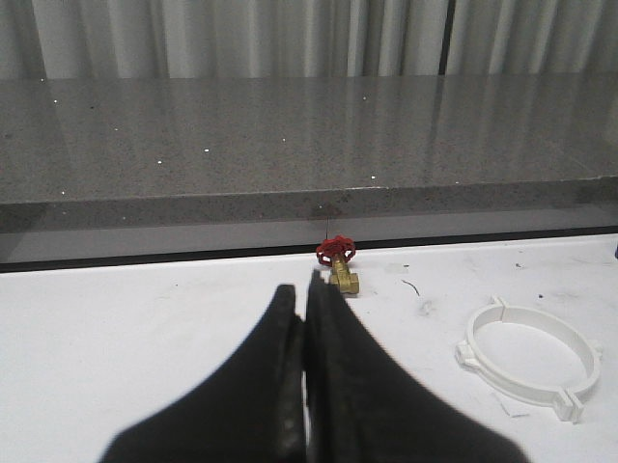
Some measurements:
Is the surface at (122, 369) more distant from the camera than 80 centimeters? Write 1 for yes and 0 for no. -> 0
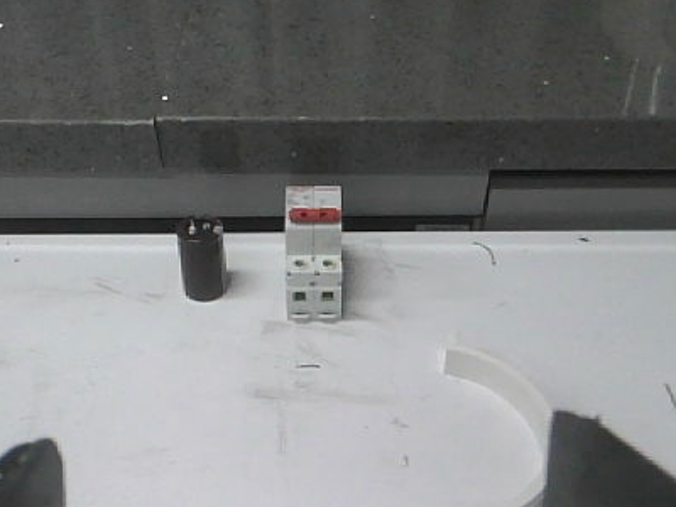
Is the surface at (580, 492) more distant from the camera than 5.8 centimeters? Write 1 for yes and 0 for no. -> 1
